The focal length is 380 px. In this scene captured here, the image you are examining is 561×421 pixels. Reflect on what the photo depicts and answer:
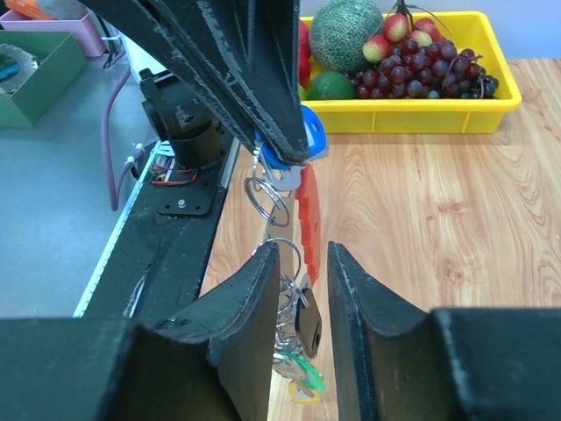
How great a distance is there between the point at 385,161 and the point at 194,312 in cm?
45.7

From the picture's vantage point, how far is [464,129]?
498 millimetres

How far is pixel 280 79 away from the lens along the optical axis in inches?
5.59

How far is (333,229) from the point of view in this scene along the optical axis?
446 mm

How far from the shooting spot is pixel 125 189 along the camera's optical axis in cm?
52.8

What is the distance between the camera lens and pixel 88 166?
0.564m

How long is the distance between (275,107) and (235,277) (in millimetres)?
62

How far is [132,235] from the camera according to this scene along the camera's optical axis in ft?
1.555

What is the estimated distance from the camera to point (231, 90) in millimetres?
126

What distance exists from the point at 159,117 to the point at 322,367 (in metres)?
0.313

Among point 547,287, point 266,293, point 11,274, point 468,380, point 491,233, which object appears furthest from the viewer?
point 11,274

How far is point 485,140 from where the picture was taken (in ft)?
1.644

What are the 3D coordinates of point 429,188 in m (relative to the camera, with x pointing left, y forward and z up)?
(-0.190, 0.464, 0.028)

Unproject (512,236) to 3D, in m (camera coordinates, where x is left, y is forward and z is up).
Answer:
(-0.264, 0.408, -0.029)

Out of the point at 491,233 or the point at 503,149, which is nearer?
the point at 491,233

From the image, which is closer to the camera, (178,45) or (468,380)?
(468,380)

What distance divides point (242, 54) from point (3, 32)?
0.837 meters

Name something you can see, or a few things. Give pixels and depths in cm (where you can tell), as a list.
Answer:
- red clip (308,220)
- green box (50,81): 66.5 cm
